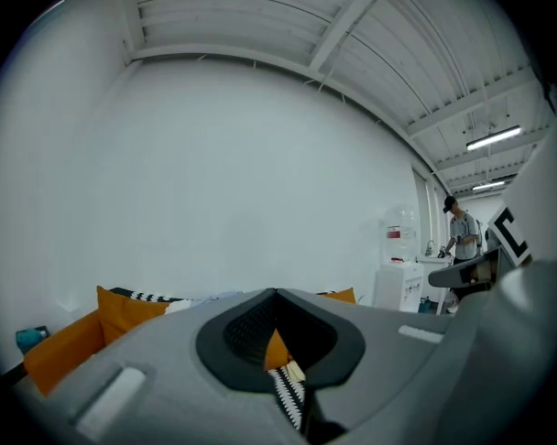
- I need to know: is the surface at (363,149) over 600 mm from the camera?
= Yes
- Is distance camera to the surface at (380,125) smaller than 3000 mm?
= Yes
- Please give distance of the surface at (363,149) from the surface at (214,254). Use millimetres.
= 1696
- How far is the surface at (155,252) from the surface at (380,125), in millimetres?
= 2895
- How far is the surface at (349,265) from where the picture was taken, in millimetres?
= 1041
